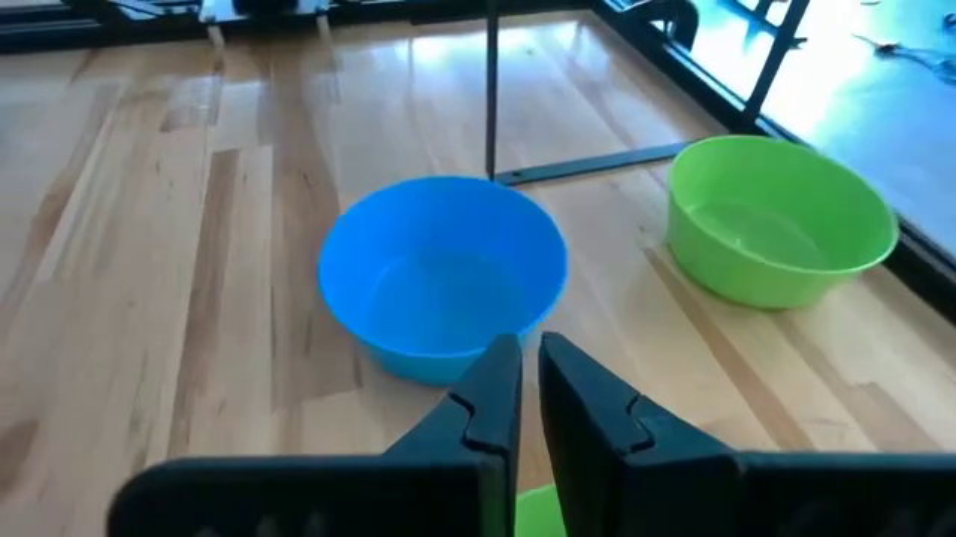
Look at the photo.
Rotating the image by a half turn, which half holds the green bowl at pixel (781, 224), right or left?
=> left
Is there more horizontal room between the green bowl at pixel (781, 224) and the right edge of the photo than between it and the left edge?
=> no
